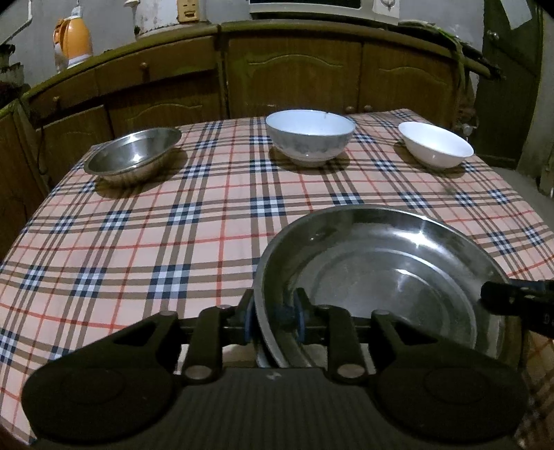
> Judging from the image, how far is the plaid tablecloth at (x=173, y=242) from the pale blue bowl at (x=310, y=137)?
Roughly 19.7 cm in a straight line.
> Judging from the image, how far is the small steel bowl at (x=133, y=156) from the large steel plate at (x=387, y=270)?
Roughly 41.4 cm in a straight line.
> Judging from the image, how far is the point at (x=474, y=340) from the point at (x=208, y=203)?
Roughly 30.5 cm in a straight line.
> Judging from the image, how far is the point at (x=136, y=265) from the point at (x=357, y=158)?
Roughly 35.0 cm in a straight line.
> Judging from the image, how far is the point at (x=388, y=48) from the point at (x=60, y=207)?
Roughly 83.8 cm in a straight line.
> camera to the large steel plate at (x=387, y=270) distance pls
Roughly 20.0 cm.
